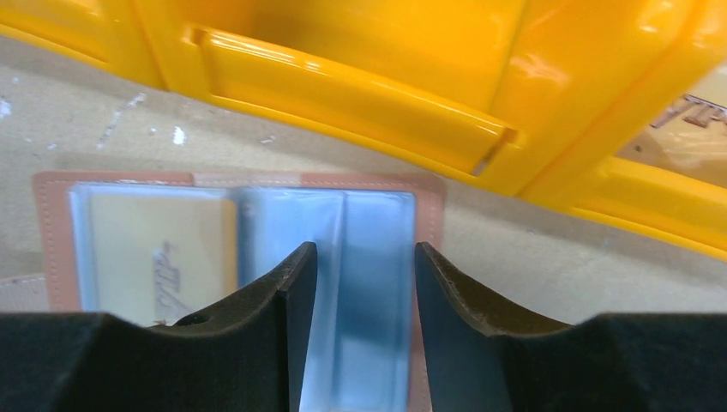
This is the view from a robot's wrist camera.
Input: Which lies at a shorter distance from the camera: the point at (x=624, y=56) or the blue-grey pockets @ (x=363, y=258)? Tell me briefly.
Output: Going with the point at (x=624, y=56).
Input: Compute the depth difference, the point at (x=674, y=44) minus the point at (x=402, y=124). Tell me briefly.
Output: -1.6 inches.
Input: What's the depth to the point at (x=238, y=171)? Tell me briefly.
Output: Roughly 6.1 inches.
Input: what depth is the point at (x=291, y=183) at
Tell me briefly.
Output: 6.1 inches from the camera.
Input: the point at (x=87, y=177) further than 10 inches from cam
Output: No.
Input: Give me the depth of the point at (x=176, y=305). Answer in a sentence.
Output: The camera is 6.4 inches from the point at (x=176, y=305).
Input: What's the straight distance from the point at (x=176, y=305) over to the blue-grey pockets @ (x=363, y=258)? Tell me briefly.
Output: About 3.4 inches apart.
